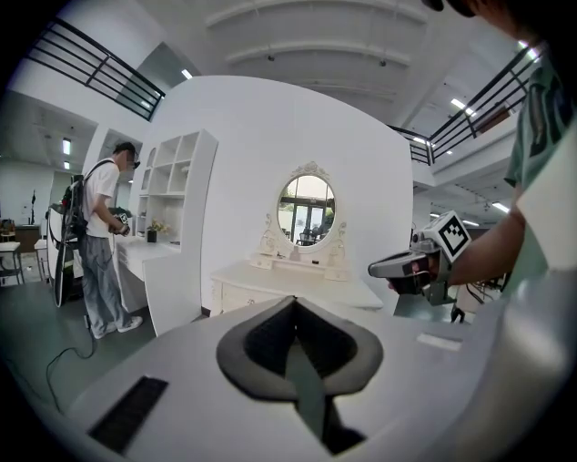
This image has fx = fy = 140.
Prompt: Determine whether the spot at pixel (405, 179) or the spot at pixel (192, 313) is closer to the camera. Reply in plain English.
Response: In this photo, of the spot at pixel (405, 179) and the spot at pixel (192, 313), the one closer to the camera is the spot at pixel (405, 179).

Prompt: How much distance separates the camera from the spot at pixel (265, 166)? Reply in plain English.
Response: Along the camera's viewing axis, the spot at pixel (265, 166) is 110.2 cm out.

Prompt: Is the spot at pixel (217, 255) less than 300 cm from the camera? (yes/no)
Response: Yes.

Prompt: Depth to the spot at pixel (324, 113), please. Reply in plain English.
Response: The depth of the spot at pixel (324, 113) is 99.5 cm.

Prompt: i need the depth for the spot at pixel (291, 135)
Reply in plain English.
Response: The distance from the camera to the spot at pixel (291, 135) is 105.2 cm.

